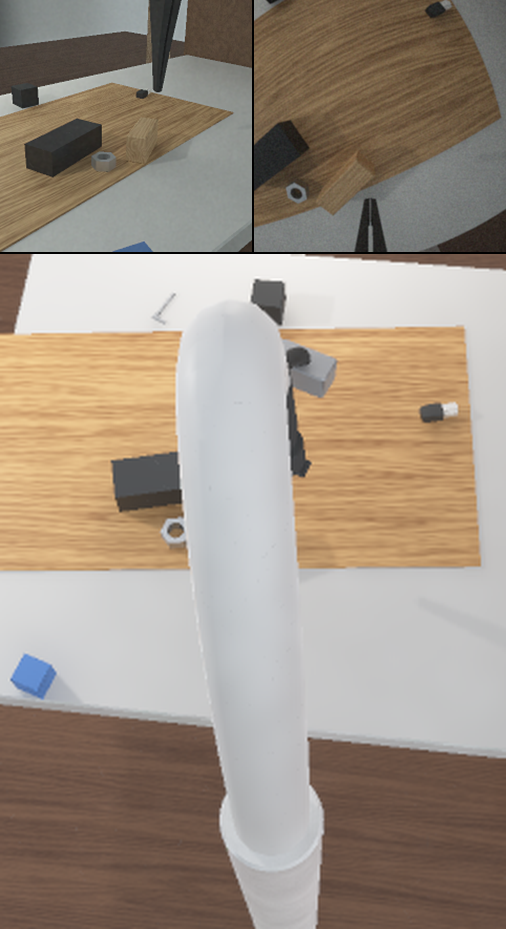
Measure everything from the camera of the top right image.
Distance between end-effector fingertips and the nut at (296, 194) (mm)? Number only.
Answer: 123
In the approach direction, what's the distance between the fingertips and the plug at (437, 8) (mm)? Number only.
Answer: 82
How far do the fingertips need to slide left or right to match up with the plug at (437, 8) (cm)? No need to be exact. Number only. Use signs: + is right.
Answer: +8
